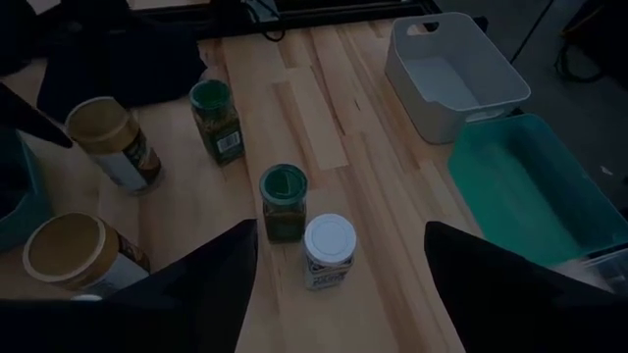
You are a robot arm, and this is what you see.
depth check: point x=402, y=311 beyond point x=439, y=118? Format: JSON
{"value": false}

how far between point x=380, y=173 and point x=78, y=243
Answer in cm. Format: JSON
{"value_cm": 34.1}

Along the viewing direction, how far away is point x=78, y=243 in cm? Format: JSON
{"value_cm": 25.3}

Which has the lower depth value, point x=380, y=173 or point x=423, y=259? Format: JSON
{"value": "point x=423, y=259"}

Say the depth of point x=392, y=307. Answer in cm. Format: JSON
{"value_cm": 35.0}

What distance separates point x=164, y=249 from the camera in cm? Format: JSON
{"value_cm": 36.3}

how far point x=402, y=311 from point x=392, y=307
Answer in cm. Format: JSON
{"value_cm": 1.1}

